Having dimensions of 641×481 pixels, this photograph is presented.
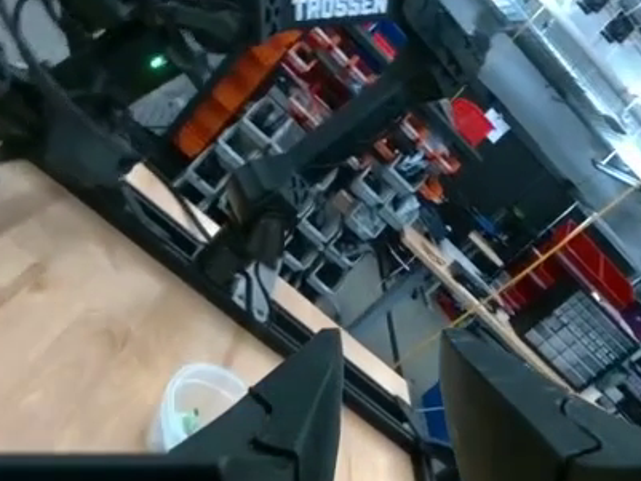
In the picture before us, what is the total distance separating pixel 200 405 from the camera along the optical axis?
1.413 feet

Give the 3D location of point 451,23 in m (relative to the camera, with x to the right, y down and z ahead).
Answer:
(0.130, -0.215, 0.513)

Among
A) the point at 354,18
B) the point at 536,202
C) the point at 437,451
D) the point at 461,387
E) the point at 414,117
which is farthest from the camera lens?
the point at 536,202

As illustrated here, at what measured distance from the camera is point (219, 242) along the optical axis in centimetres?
59.6

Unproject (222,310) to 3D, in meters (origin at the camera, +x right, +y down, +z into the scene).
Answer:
(-0.115, 0.084, 0.612)

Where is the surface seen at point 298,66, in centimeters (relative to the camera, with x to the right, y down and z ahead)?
(-9.1, -72.2, 217.2)

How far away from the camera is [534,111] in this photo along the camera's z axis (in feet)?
14.474

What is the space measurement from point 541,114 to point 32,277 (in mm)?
4652

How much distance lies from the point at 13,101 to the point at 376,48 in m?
1.820

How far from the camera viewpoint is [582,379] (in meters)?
2.489

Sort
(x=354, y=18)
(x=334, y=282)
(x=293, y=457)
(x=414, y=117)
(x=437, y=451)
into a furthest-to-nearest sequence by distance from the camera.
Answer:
1. (x=334, y=282)
2. (x=414, y=117)
3. (x=437, y=451)
4. (x=354, y=18)
5. (x=293, y=457)

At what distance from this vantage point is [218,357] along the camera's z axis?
21.35 inches

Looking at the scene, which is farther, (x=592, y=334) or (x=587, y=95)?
(x=587, y=95)

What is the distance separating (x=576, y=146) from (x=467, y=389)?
16.122ft

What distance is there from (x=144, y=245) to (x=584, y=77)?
178.41 inches

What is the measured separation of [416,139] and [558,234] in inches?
97.67

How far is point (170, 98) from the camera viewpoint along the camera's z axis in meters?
2.394

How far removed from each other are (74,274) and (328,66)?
183.6 centimetres

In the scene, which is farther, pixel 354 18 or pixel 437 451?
pixel 437 451

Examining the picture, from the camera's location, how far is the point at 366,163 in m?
2.158

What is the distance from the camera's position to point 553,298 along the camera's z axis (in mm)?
2457

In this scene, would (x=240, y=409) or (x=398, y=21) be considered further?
(x=398, y=21)

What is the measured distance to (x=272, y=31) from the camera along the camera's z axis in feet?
1.493
